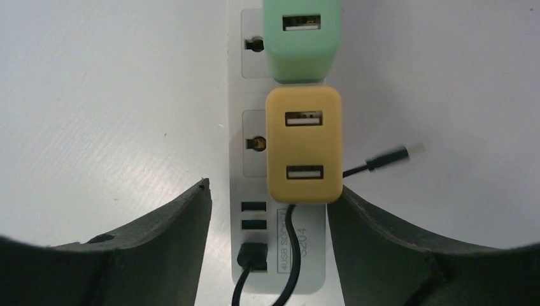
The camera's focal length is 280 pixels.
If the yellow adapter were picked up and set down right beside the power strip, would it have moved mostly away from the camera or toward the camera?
away from the camera
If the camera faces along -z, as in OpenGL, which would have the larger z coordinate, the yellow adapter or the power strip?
the yellow adapter
